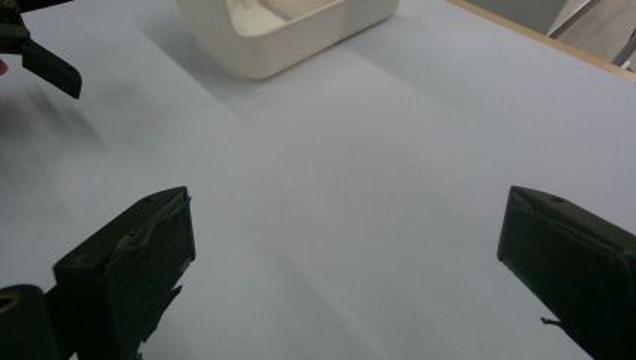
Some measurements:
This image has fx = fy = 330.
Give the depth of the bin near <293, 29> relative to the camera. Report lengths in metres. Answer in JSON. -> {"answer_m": 0.276}
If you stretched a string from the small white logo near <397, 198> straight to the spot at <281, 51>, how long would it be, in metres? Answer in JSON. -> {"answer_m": null}
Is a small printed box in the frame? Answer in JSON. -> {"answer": false}
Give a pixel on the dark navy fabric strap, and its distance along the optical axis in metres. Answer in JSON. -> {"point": null, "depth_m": null}
